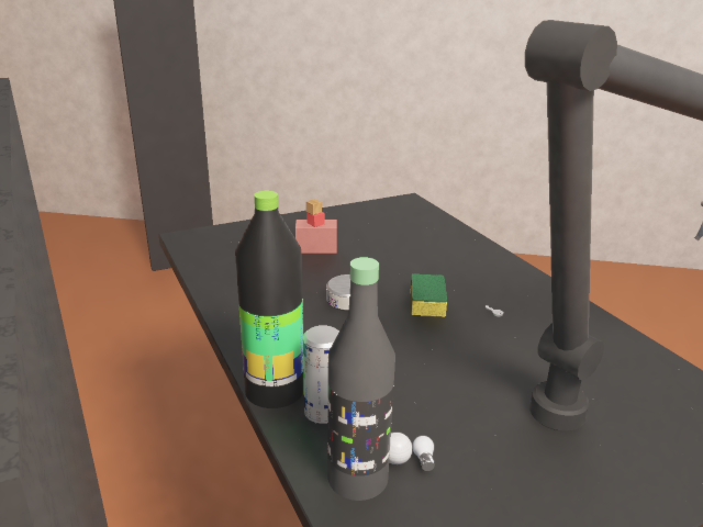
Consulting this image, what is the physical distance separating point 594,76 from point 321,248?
83.6cm

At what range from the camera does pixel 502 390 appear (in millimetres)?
955

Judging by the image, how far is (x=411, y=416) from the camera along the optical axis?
0.898 meters

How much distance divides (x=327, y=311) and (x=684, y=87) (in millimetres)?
691

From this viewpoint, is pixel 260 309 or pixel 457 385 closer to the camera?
pixel 260 309

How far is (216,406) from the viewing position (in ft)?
7.419

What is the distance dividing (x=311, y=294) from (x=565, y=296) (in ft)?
1.804

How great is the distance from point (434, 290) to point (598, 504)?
48.5 cm

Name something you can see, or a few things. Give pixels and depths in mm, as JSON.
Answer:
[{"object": "can", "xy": [316, 371], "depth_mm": 836}, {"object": "bottle", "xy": [360, 392], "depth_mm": 687}, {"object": "ball", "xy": [400, 448], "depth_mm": 793}]

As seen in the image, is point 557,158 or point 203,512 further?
point 203,512

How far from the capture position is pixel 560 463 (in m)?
0.820

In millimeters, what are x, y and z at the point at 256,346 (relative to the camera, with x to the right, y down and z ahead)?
(-130, 114, 863)

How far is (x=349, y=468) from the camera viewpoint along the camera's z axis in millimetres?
738

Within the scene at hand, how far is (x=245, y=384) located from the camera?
0.920m

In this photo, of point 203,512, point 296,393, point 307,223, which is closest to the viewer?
point 296,393

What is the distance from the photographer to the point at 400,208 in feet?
5.305

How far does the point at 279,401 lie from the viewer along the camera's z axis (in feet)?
2.966

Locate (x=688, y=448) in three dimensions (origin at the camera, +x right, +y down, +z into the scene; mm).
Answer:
(455, 250, 850)
